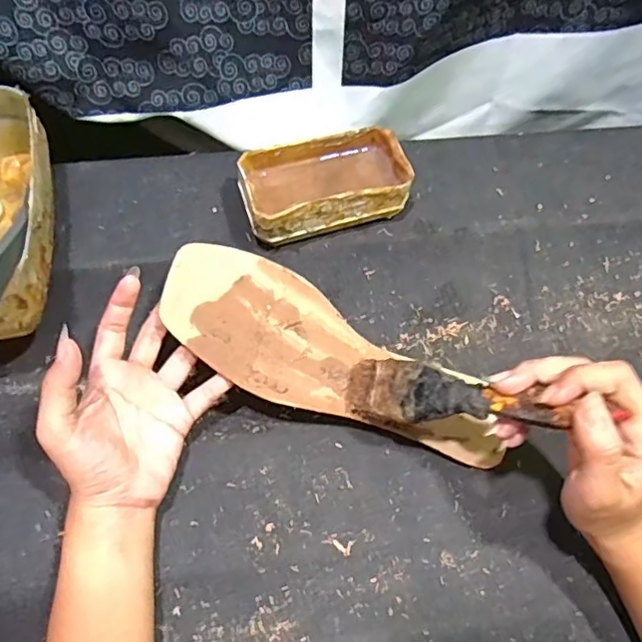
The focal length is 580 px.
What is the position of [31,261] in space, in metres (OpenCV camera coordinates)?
(-0.184, -0.038, 0.367)

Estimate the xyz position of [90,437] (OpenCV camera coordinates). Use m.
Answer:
(-0.126, 0.064, 0.316)

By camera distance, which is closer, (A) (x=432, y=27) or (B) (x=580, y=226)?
(B) (x=580, y=226)

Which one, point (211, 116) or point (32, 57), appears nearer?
point (32, 57)

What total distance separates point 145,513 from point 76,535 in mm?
39

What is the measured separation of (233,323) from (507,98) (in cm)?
51.1

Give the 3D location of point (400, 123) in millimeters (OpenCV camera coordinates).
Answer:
(91, -227, 663)

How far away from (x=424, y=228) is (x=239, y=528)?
267 millimetres

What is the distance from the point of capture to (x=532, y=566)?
366 mm

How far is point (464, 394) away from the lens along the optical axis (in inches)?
12.90

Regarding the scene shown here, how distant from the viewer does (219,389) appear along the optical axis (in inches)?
14.82

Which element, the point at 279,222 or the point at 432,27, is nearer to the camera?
the point at 279,222

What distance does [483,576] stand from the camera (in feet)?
1.183

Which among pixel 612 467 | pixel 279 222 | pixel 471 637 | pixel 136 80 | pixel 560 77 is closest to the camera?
pixel 612 467

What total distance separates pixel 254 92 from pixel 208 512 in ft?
1.293

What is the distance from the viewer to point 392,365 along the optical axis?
0.366m

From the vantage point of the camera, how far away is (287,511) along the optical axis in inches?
14.60

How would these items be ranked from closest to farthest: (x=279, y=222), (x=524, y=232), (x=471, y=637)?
(x=471, y=637) < (x=279, y=222) < (x=524, y=232)

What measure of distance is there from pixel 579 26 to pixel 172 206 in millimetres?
483

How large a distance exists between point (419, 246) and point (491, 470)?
0.181 metres

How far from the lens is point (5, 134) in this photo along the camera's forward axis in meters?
0.441

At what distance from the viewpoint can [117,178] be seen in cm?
46.3

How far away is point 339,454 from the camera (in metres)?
0.389
